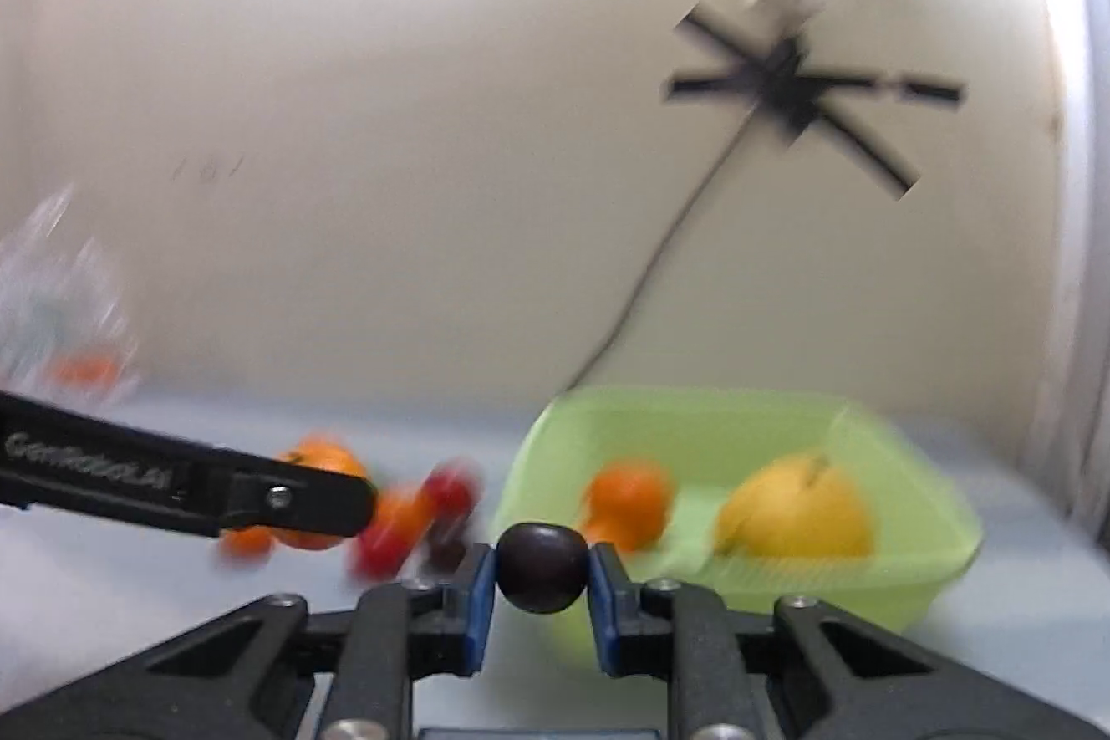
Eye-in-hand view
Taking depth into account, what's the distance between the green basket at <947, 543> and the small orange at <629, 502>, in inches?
I get 5.5 inches.
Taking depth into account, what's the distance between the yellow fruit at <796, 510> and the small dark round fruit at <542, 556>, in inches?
I get 4.8 inches.
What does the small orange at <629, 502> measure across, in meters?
It measures about 0.039 meters.
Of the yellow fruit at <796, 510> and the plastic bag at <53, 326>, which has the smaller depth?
the yellow fruit
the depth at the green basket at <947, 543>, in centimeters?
It's about 19.3 centimeters away.
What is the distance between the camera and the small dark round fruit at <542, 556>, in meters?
It's 0.135 meters away.
